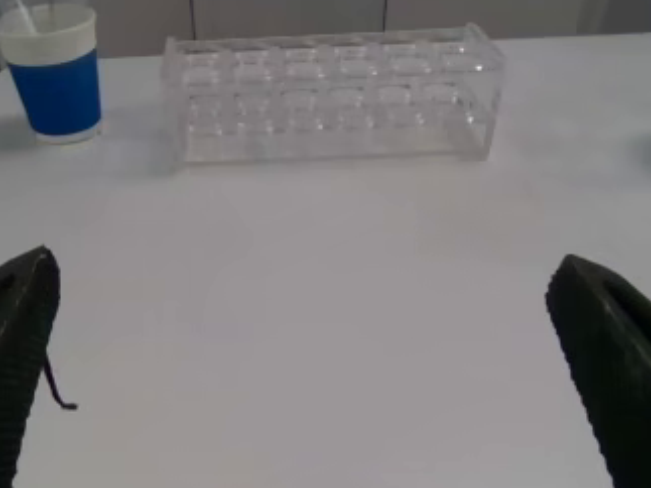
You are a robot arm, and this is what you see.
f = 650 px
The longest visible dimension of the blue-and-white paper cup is 11 cm.
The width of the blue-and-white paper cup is 6 cm.
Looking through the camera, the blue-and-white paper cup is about 48 cm away.
